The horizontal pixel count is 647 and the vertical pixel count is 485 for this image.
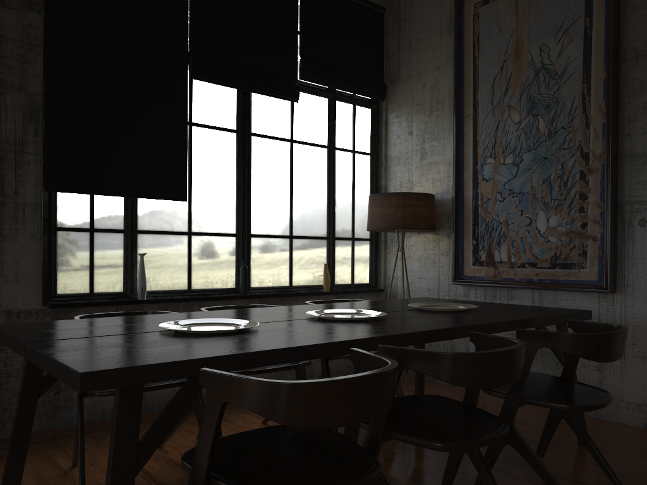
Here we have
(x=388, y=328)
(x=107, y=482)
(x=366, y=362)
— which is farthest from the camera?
(x=388, y=328)

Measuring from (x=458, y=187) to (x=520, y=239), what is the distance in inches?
35.6

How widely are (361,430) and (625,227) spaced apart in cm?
278

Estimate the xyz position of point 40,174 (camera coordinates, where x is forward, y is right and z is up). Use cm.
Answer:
(437, -220, 67)

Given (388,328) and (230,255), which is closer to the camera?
(388,328)

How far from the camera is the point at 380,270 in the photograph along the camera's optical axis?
6858 mm

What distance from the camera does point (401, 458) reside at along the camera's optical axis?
12.7ft

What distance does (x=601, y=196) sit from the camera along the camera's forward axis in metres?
4.80

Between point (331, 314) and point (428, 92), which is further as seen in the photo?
point (428, 92)

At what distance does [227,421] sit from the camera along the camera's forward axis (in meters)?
4.70

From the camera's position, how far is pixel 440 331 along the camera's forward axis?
10.1ft

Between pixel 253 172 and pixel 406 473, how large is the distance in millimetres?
3367

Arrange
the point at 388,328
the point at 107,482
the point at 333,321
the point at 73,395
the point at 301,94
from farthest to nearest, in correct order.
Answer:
the point at 301,94, the point at 73,395, the point at 333,321, the point at 388,328, the point at 107,482

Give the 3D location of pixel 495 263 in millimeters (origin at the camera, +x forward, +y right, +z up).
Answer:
(5596, 1721, -31)

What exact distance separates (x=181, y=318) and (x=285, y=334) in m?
0.95

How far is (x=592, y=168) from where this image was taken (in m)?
4.86

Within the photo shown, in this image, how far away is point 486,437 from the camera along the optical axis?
2.56m

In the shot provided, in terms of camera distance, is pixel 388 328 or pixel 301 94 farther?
pixel 301 94

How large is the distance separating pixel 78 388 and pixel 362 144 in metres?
5.34

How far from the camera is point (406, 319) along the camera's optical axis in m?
3.50

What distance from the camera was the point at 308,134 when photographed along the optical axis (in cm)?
618

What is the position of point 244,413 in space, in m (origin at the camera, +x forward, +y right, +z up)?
(4.94, -0.69, -1.35)

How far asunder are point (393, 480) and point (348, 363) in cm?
300
